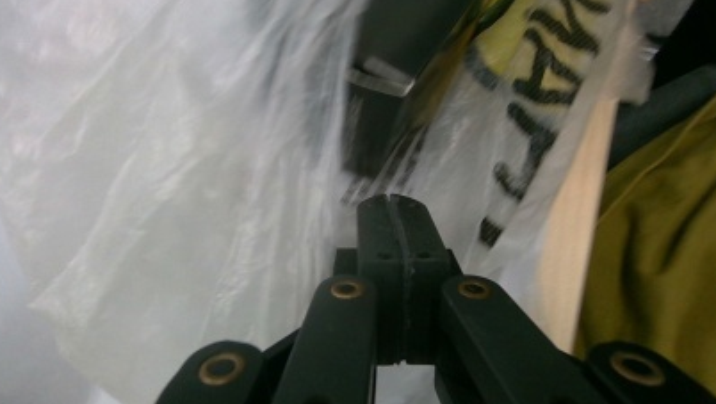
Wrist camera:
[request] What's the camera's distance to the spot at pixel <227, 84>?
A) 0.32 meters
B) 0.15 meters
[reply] B) 0.15 meters
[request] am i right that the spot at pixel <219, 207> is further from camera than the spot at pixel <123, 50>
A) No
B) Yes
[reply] A) No
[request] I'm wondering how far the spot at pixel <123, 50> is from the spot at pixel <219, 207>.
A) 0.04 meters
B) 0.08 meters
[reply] B) 0.08 meters
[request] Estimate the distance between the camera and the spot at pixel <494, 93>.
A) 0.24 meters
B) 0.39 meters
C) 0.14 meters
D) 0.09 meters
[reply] C) 0.14 meters
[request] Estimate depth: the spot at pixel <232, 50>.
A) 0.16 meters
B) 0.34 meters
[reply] A) 0.16 meters
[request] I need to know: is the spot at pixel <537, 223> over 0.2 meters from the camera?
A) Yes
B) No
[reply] B) No
